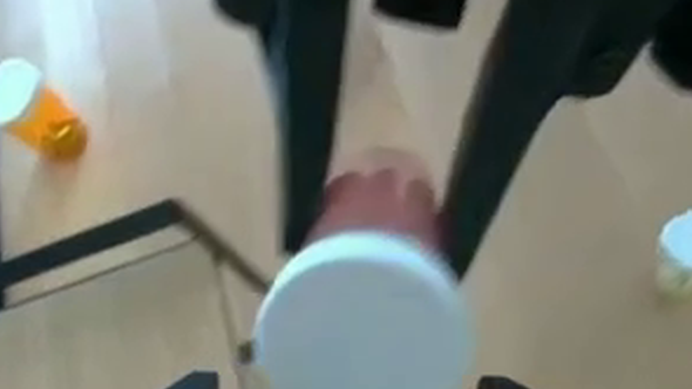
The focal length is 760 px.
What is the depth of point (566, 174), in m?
0.426
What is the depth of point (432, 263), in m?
0.096
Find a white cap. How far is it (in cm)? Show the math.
Pixel: (364, 322)
Opposite edges: (273, 287), (460, 380)
Size in the image = √((460 - 273)² + (380 - 287)²) = 209 px
Real size ≈ 2.7 cm
Distance from the camera = focal length · real size / size in the image = 760 · 2.7 / 209 = 9.8 cm
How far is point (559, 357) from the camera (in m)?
0.395
